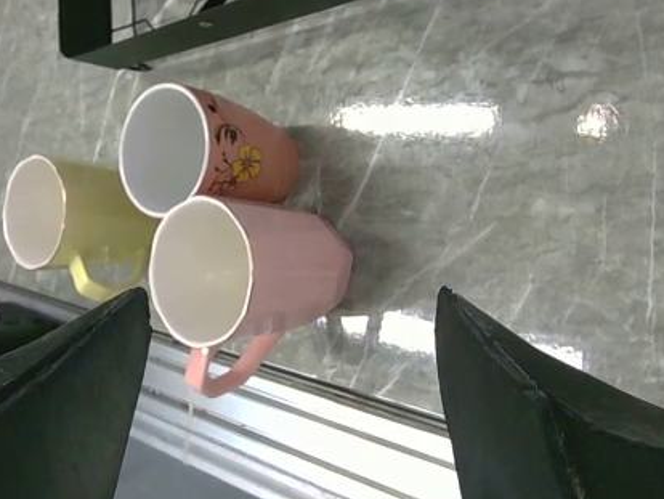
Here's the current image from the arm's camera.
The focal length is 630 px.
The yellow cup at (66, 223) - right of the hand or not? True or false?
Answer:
False
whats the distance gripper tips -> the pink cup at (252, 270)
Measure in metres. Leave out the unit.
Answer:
0.172
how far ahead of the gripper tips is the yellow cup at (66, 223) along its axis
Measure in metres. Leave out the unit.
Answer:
0.192
